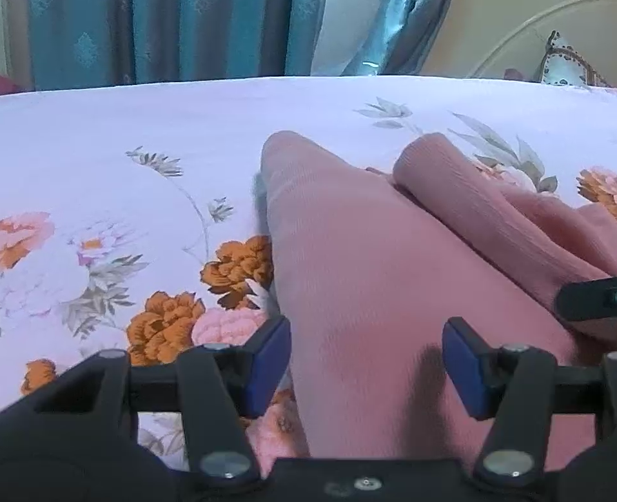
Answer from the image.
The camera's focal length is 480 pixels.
which one closer to camera, the spot at (262, 55) or the spot at (33, 375)? Reply in plain English. The closer one is the spot at (33, 375).
How far is the spot at (500, 108) from me, looking through this camera? Reply in plain English. I'd estimate 51.6 centimeters.
please estimate depth for the spot at (496, 50)
Reply in plain English. The spot at (496, 50) sits about 137.1 centimeters away.
Please tell me the depth of the spot at (146, 266) as seen from the camera. Reply in plain English. Estimated at 28.0 centimeters.
I need to know if the spot at (124, 31) is closer than 260 centimeters to the camera. Return a boolean. true
Is distance camera to the spot at (571, 287) smaller than 10 centimeters? Return a boolean. false
